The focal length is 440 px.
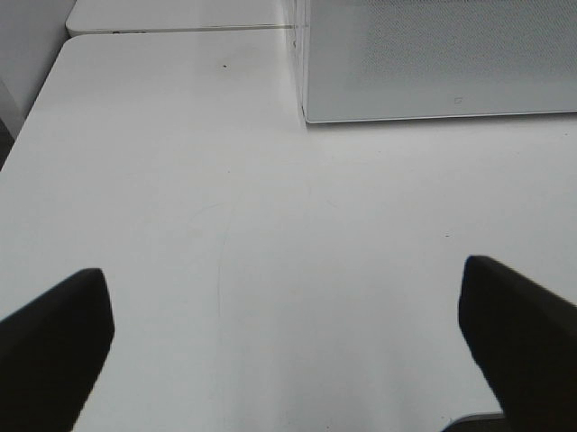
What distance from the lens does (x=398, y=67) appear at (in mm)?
483

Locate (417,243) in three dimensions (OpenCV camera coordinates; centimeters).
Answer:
(12.5, 4.5, 42.7)

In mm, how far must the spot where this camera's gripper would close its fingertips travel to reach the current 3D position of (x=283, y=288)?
281

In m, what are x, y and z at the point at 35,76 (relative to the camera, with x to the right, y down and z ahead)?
(-0.350, -0.168, 0.626)

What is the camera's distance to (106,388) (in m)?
0.344

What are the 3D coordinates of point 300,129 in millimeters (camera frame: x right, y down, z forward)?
(17, -83, 546)

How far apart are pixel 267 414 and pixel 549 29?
0.456m

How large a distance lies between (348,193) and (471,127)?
0.185 m

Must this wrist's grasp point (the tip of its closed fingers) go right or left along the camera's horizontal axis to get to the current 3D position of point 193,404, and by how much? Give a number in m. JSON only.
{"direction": "left", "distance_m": 0.069}

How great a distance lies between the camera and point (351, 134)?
1.751ft

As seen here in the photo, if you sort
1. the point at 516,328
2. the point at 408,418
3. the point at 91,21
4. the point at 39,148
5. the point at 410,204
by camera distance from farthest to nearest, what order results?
1. the point at 91,21
2. the point at 39,148
3. the point at 410,204
4. the point at 408,418
5. the point at 516,328

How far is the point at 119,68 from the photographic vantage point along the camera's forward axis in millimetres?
644

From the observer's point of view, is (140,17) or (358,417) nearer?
(358,417)

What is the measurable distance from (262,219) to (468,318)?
341 millimetres

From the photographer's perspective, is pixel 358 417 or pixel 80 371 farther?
pixel 358 417

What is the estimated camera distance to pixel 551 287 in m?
0.391

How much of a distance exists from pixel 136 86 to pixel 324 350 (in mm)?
443

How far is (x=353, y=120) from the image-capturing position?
0.533 m

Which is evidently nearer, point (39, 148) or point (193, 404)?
point (193, 404)

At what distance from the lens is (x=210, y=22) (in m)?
0.730

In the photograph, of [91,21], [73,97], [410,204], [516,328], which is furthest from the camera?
[91,21]

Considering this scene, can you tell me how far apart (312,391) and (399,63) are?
13.32 inches

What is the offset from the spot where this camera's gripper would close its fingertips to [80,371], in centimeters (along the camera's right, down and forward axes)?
(-4.8, 0.9, -1.6)

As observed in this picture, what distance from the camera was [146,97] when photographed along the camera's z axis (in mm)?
597

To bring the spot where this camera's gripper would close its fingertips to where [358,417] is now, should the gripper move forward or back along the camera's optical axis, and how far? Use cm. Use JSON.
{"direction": "forward", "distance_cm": 20.5}

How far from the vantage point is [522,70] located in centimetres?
49.5

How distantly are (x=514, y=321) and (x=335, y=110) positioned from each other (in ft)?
1.441
